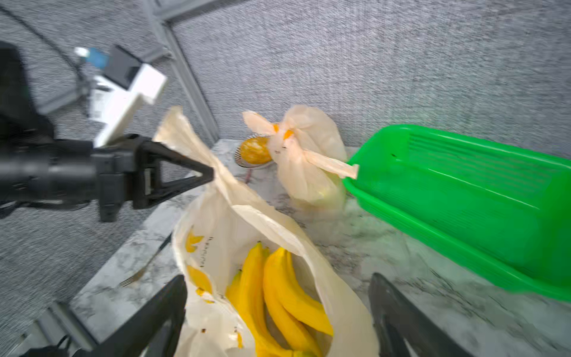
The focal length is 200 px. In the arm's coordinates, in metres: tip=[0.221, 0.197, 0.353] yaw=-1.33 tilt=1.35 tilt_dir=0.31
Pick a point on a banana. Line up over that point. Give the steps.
Banana: at (300, 340)
Where the gripper would land: below the picture
Error right in the picture: about -0.048 m
Error up in the picture: about 0.048 m
Picture right, in the arm's axes = (cos(yaw), sin(yaw)) = (cos(-1.33), sin(-1.33)) = (0.238, -0.971)
Picture up, in the arm's axes = (-sin(yaw), cos(yaw)) = (0.971, 0.238)
Move = error right * picture right + error up * picture up = -0.048 * (0.238, -0.971) + 0.048 * (0.971, 0.238) = (0.035, 0.058) m
Target = tip + move = (0.221, 0.197) + (0.035, 0.058) = (0.256, 0.255) m
Length of the move = sqrt(0.035^2 + 0.058^2) = 0.068 m
Already lined up (within 0.02 m)? 0.068 >= 0.02, so no
